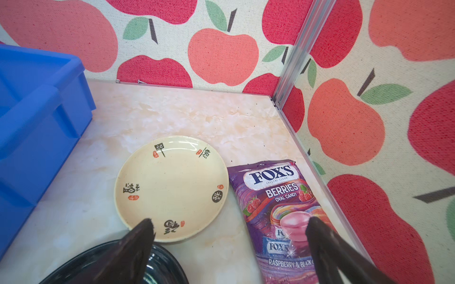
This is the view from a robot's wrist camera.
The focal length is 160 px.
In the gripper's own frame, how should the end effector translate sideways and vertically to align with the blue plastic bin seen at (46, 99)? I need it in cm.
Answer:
18.9 centimeters left, then 4.4 centimeters up
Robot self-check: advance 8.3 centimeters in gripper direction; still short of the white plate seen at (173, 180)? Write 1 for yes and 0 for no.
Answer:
1
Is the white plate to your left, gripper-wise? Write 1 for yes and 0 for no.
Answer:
1
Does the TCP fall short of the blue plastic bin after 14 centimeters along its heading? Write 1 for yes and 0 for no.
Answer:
0
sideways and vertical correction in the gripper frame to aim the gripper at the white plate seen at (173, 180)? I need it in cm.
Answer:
8.3 centimeters left, then 7.8 centimeters down
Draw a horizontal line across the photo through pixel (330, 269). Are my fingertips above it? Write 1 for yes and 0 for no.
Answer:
1
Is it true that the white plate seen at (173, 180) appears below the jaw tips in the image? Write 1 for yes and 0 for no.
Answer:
0
